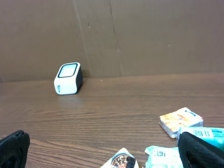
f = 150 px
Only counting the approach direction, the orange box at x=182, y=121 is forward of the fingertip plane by 18.4 centimetres.
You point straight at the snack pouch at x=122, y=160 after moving 2.7 centimetres to the right and 14.8 centimetres down.
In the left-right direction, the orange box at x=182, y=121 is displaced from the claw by 15.8 centimetres to the right.
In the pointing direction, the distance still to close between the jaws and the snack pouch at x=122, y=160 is 10.1 centimetres.
